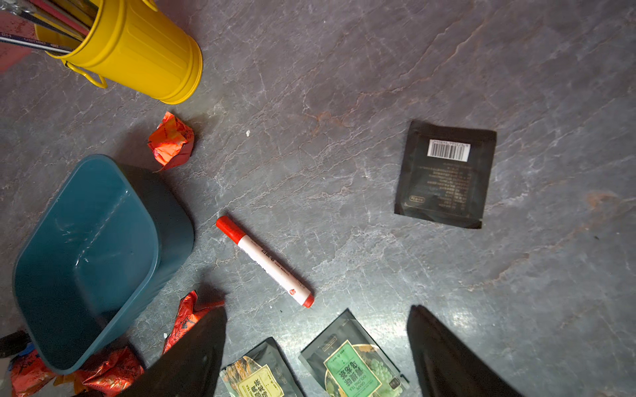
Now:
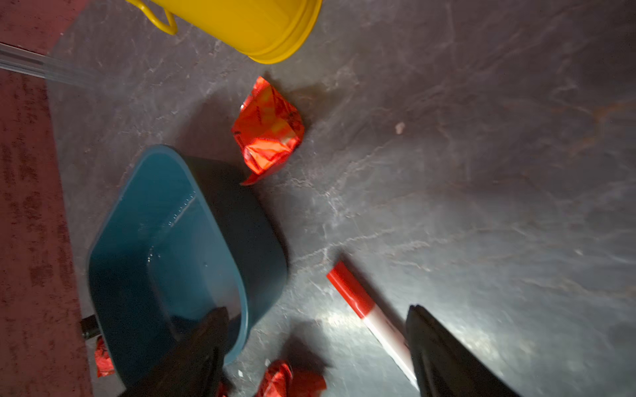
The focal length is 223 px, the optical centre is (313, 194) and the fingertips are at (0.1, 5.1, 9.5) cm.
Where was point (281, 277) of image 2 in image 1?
[189, 239]
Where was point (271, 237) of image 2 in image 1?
[182, 212]
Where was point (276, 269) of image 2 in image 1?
[183, 230]
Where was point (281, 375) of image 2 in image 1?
[189, 297]
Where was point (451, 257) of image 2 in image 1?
[280, 196]
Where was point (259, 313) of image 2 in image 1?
[167, 261]
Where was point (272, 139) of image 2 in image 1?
[171, 143]
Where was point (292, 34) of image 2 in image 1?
[185, 86]
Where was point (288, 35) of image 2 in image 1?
[182, 87]
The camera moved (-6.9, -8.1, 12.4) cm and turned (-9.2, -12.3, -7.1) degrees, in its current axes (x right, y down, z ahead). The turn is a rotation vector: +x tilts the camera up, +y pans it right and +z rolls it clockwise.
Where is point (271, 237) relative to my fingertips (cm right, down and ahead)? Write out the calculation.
Match in image 1: (182, 212)
Lens distortion: small
Without the rotation = (182, 212) rotated by (9.2, 12.3, 7.1) degrees = (240, 164)
Disparity in y = 164 − 237 = -73 px
Pixels from centre = 164 − 194 = -30 px
Depth = (focal length × move down − pixels from centre × move ahead) ÷ disparity = (223 × (-8.1) − (-30) × 12.4) ÷ (-73) = (-1806.3 − (-372)) ÷ (-73) = -1434.3 ÷ (-73) = 19.6 cm
Right of the camera ≈ -3.7 cm
Down from the camera ≈ 3.5 cm
Offset = (right, down, depth) − fingertips = (-3.7, 3.5, 19.6) − (0.1, 5.1, 9.5) = (-3.8, -1.6, 10.1) cm
Would closing now pinch that exact spot? no
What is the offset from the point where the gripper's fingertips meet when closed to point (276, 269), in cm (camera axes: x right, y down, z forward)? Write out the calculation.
Match in image 1: (183, 230)
Lens distortion: small
Without the rotation = (183, 230) rotated by (9.2, 12.3, 7.1) degrees = (241, 180)
Disparity in y = 180 − 269 = -89 px
Pixels from centre = 180 − 194 = -14 px
Depth = (focal length × move down − pixels from centre × move ahead) ÷ disparity = (223 × (-8.1) − (-14) × 12.4) ÷ (-89) = (-1806.3 − (-173.6)) ÷ (-89) = -1632.7 ÷ (-89) = 18.3 cm
Right of the camera ≈ -3.1 cm
Down from the camera ≈ 5.7 cm
Offset = (right, down, depth) − fingertips = (-3.1, 5.7, 18.3) − (0.1, 5.1, 9.5) = (-3.2, 0.6, 8.8) cm
Would closing now pinch that exact spot? no
